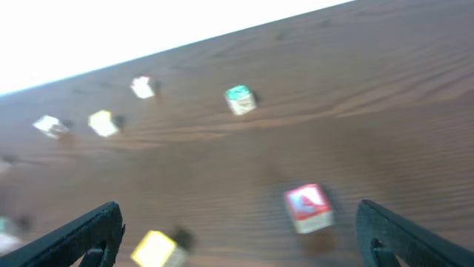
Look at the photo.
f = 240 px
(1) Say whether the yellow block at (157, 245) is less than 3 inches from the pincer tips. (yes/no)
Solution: No.
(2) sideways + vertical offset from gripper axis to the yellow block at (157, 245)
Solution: Left by 2.9 inches and down by 4.8 inches.
